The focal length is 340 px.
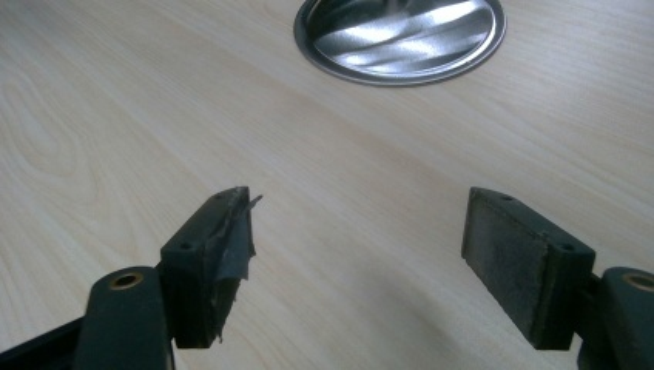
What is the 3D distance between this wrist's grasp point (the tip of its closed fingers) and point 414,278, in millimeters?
51

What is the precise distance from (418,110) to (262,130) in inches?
3.54

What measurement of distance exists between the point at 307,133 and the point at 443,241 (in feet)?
0.30

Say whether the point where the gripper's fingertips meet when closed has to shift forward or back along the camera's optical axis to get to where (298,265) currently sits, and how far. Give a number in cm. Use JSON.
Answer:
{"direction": "forward", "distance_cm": 3.6}

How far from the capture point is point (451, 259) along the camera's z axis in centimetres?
14.3

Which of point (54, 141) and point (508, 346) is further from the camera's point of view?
point (54, 141)

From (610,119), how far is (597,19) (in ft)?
0.30

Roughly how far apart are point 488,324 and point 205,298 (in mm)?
110

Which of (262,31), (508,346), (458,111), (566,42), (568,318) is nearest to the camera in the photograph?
(568,318)

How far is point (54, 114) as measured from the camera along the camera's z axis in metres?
0.22

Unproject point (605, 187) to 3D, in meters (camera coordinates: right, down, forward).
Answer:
(0.129, 0.001, 0.154)

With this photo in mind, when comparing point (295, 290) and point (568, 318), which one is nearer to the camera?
point (568, 318)

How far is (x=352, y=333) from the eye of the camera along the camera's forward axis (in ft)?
0.43

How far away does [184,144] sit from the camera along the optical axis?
0.19 m

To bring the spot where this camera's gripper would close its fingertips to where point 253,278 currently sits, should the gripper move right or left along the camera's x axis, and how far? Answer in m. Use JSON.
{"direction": "left", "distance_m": 0.041}

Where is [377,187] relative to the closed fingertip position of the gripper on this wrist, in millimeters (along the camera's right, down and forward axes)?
(16, -5, 53)

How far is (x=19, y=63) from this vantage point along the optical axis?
0.25 metres

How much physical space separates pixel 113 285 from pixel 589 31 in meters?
0.28

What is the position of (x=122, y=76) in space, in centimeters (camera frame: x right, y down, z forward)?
(-14.3, -7.6, 23.4)

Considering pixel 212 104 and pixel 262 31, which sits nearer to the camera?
pixel 212 104

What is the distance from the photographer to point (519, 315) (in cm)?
7.5

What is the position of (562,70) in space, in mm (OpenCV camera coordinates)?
(140, -68, 197)

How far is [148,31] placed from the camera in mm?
262

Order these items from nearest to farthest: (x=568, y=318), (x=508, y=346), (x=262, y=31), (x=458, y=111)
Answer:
1. (x=568, y=318)
2. (x=508, y=346)
3. (x=458, y=111)
4. (x=262, y=31)

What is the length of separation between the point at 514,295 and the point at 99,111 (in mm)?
247

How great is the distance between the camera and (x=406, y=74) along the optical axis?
203 millimetres

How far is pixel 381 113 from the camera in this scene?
192 millimetres
